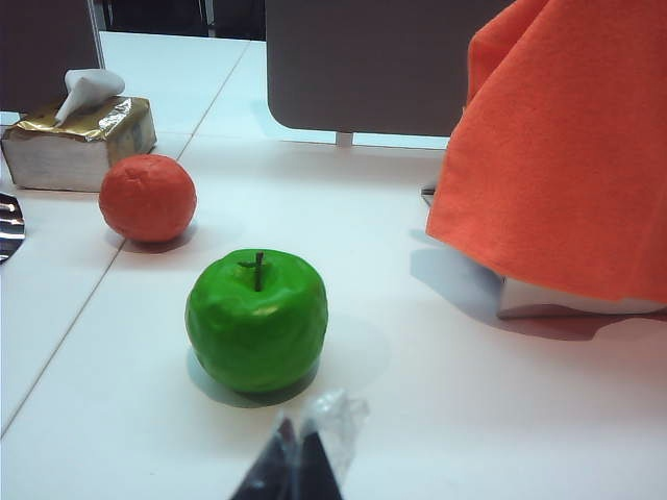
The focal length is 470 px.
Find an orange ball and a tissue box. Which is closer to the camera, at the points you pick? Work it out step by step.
Orange ball: at (147, 193), depth ≈ 36.3 cm
Tissue box: at (68, 156), depth ≈ 45.4 cm
Compare the depths: 36.3 < 45.4
Closer: orange ball
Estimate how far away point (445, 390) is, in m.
0.29
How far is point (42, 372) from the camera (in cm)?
28.3
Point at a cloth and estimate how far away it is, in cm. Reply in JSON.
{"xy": [552, 190], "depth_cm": 29.1}
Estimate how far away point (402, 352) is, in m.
0.32
